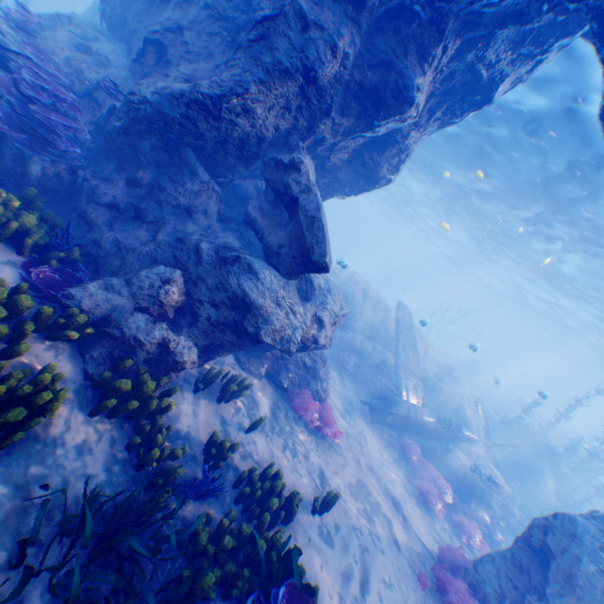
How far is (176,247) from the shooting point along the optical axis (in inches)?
249

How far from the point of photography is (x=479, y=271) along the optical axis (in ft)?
131

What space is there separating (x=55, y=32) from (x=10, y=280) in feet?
33.4

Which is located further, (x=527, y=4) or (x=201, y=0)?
(x=201, y=0)

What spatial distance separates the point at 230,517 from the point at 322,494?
8.93ft

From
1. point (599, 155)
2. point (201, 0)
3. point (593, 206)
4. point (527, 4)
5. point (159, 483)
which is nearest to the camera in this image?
point (159, 483)

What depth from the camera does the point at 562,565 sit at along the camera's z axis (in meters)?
6.21

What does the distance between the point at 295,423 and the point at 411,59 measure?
897cm

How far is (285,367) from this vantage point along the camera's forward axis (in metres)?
9.00

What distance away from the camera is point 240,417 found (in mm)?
6930

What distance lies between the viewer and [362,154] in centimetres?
906

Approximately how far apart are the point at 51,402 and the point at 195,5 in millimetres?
9322

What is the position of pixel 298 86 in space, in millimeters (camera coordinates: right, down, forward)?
(-66, -4315, 6043)

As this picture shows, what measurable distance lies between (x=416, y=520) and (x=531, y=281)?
27871 millimetres

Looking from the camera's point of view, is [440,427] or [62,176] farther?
[440,427]

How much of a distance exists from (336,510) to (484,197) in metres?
21.7

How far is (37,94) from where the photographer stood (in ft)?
19.0

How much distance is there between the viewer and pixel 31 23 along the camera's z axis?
8.19 meters

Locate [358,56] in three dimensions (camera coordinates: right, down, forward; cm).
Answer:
(117, -514, 631)

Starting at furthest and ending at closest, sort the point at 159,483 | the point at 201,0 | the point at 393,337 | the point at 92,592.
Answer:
the point at 393,337, the point at 201,0, the point at 159,483, the point at 92,592

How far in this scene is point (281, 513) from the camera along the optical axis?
5.20 metres

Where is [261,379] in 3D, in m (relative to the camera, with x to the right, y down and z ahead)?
(-1.14, 2.21, 8.58)
